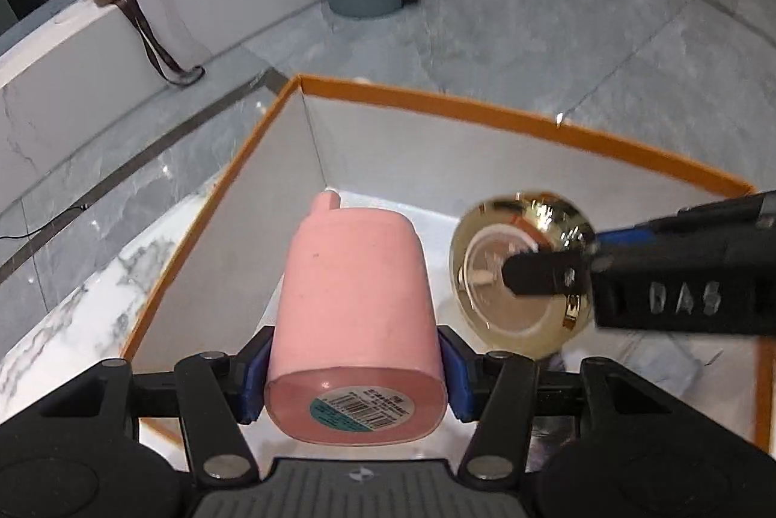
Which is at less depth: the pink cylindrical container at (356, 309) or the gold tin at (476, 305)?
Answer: Looks like the pink cylindrical container.
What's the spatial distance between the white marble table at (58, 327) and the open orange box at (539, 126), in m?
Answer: Approximately 0.388 meters.
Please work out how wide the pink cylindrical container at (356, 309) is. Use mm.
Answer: I'd say 46 millimeters.
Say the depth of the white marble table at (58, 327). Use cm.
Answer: Close to 30.9 centimeters.
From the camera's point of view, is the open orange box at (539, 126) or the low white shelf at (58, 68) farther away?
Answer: That's the low white shelf.
